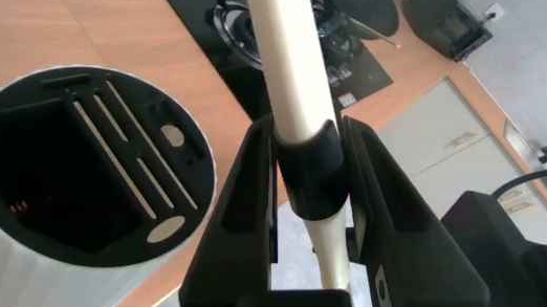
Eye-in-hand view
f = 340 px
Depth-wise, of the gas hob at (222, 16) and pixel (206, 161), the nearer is pixel (206, 161).
